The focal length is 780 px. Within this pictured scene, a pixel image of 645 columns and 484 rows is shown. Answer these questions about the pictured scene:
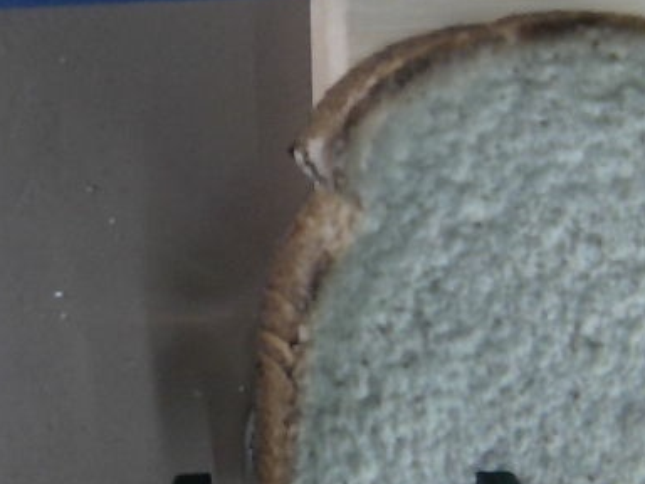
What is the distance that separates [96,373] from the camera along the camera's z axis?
0.153m

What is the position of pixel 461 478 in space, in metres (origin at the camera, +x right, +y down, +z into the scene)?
(0.026, 0.044, 0.149)

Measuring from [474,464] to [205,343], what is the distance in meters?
0.057

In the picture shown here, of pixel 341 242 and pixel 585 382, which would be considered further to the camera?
pixel 585 382

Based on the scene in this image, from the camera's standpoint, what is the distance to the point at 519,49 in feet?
0.431

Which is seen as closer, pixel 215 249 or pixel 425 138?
pixel 425 138

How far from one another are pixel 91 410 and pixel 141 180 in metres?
0.048

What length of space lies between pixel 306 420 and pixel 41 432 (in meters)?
0.056

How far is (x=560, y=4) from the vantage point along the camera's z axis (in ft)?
0.484

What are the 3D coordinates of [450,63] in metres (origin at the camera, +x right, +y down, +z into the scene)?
(0.021, -0.029, 0.129)

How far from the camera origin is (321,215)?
0.132 meters

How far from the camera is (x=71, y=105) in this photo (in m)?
0.139

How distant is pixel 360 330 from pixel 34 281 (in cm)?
6.2

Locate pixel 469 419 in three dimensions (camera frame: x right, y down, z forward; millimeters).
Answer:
(27, 33, 146)

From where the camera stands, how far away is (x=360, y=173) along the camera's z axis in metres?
0.129

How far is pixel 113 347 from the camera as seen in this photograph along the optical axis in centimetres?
15.3

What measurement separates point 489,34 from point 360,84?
23mm

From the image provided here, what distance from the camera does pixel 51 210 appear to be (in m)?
0.143

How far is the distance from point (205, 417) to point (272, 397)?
0.104 ft

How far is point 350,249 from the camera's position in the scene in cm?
13.1

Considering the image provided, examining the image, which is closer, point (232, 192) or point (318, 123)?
point (318, 123)
